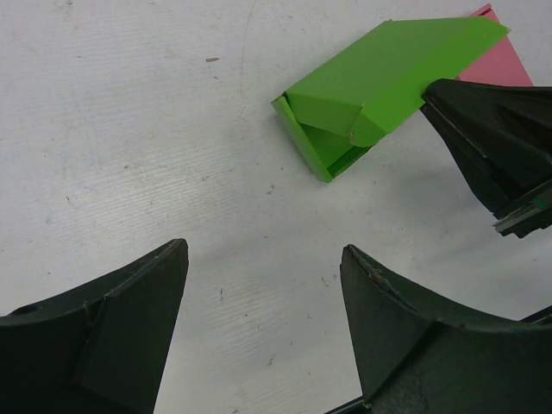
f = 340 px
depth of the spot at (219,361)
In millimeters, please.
It's 293mm away.
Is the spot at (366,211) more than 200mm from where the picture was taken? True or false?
true
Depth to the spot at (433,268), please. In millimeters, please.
Depth: 348mm.
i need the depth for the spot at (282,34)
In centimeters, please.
Maybe 32cm.
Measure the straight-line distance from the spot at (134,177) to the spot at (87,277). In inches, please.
Around 4in, point to point.
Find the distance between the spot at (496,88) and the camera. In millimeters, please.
It's about 186mm away.
